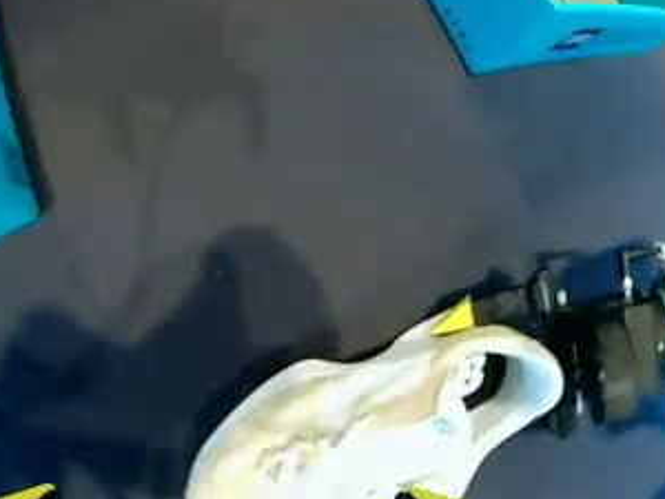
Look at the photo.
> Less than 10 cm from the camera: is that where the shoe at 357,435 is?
no
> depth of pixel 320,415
approx. 30.5 cm
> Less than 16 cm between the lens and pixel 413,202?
no
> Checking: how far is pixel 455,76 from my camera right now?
approx. 42.7 cm
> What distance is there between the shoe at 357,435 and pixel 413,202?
approx. 20.6 cm
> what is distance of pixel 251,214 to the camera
approx. 36.2 cm
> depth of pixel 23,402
approx. 29.9 cm
